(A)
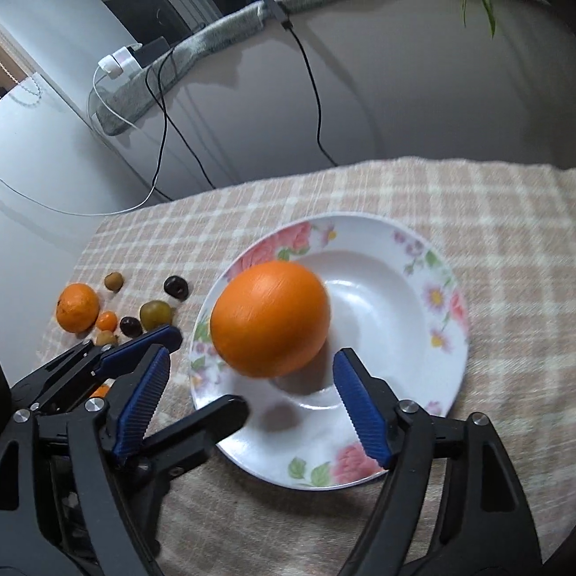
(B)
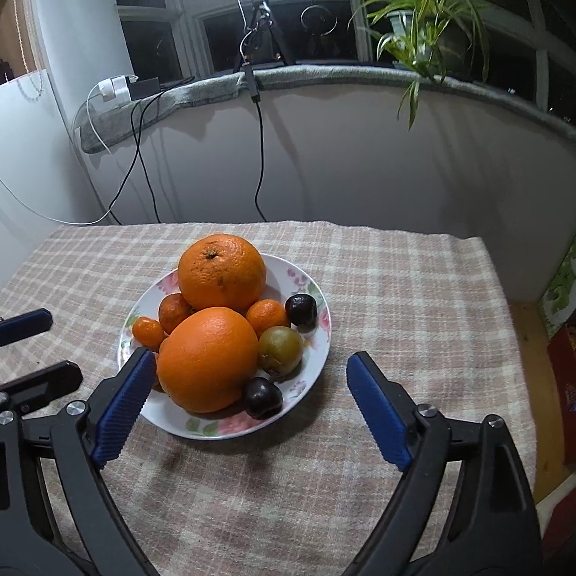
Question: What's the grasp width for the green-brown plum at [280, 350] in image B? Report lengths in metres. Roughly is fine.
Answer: 0.03 m.

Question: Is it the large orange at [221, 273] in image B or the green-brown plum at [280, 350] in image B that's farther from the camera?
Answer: The large orange.

